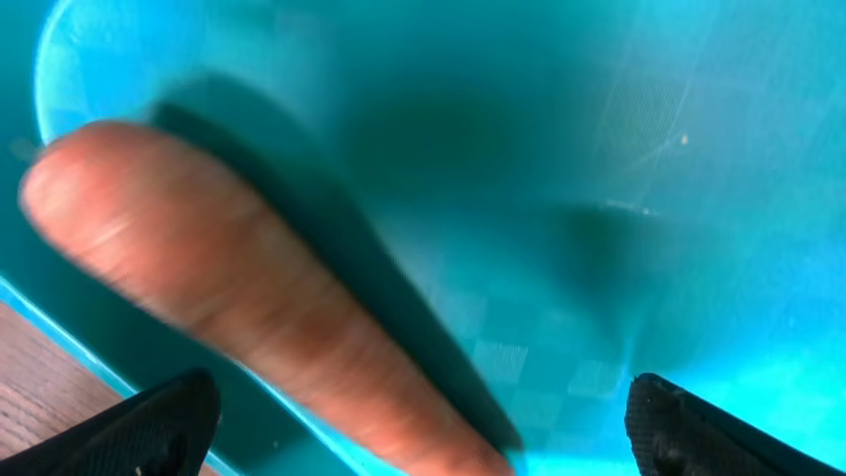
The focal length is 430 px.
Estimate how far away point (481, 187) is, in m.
0.087
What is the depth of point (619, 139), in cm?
8.2
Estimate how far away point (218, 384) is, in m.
0.107
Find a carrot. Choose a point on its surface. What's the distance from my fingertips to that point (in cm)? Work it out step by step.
Where the fingertips would meet: at (419, 391), depth ~ 9.5 cm
Carrot: at (134, 202), depth ~ 7.0 cm
Forward = object depth - fingertip depth = 7.0 - 9.5 = -2.5 cm
Right of the fingertips ~ -4.7 cm
Down from the fingertips ~ -4.0 cm
Total distance = sqrt(forward**2 + right**2 + down**2) = sqrt((-2.5)**2 + (-4.7)**2 + (-4.0)**2) = 6.7 cm
